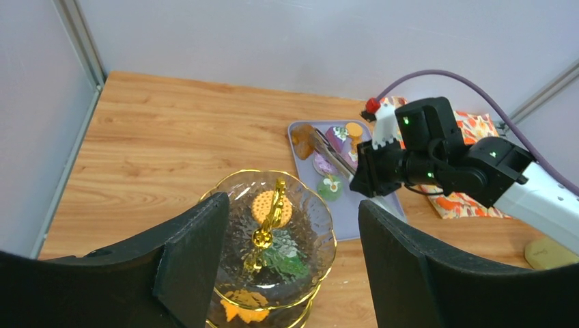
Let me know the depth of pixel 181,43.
64.9 cm

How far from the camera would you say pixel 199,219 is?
10.6 cm

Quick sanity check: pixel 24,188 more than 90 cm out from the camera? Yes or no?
No

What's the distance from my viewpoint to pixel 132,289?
6.3 cm

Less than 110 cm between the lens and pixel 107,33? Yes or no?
Yes

